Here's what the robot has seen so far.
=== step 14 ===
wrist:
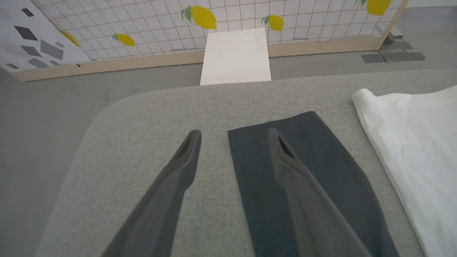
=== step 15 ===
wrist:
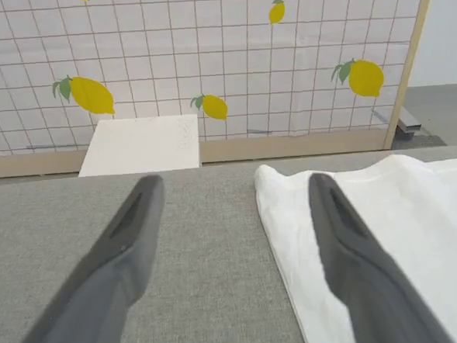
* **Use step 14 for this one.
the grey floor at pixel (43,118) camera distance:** 80.6 cm
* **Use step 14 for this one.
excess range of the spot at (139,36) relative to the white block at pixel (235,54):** 9.8 cm
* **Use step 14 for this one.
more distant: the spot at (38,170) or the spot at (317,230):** The spot at (38,170)
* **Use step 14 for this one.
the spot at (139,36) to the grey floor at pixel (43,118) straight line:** 63.0 cm
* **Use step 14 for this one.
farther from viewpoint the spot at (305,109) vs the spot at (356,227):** The spot at (305,109)
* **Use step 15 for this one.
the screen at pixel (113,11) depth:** 70.8 cm
